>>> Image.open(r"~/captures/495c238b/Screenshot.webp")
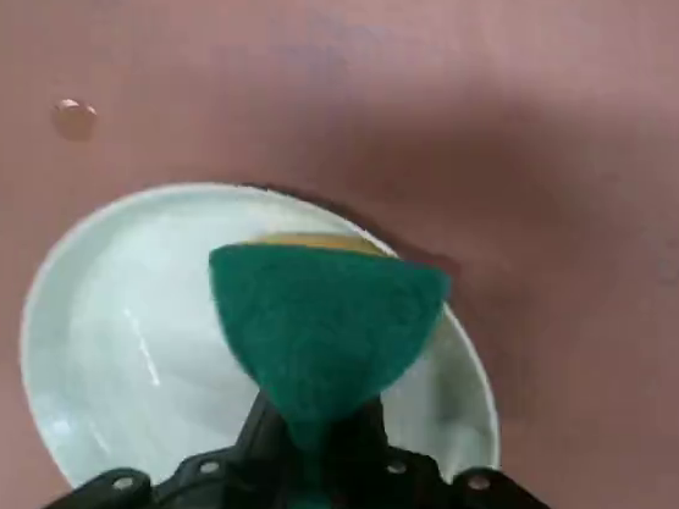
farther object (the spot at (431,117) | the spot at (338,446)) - The spot at (431,117)
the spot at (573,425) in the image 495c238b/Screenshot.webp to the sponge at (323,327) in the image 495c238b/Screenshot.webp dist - 103 mm
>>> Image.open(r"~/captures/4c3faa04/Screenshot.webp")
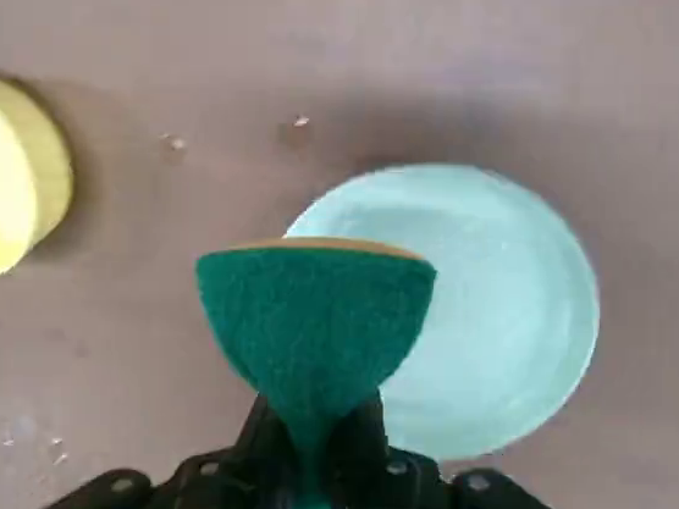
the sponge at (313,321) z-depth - 120 mm
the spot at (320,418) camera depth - 124 mm
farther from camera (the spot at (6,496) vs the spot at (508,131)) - The spot at (6,496)
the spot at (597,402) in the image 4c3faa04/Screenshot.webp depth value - 276 mm
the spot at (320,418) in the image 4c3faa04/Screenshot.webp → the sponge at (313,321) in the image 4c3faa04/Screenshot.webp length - 26 mm
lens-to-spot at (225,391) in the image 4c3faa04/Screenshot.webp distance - 319 mm
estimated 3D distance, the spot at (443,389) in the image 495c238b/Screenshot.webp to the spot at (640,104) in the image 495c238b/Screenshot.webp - 108 mm
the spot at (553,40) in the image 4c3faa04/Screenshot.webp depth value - 215 mm
